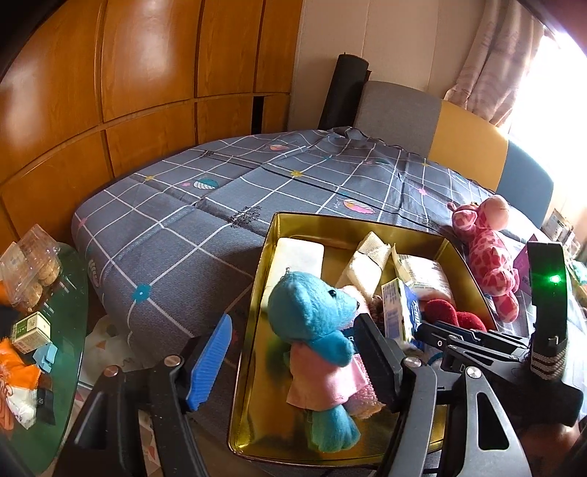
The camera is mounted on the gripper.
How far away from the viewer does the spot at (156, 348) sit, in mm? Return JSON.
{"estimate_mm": 189}
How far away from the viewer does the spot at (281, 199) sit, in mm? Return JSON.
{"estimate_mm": 419}
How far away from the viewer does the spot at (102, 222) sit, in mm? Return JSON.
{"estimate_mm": 325}
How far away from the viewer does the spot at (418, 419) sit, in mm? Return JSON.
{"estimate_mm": 44}
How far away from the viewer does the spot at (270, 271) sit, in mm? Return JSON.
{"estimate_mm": 249}
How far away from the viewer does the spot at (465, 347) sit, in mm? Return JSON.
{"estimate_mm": 125}
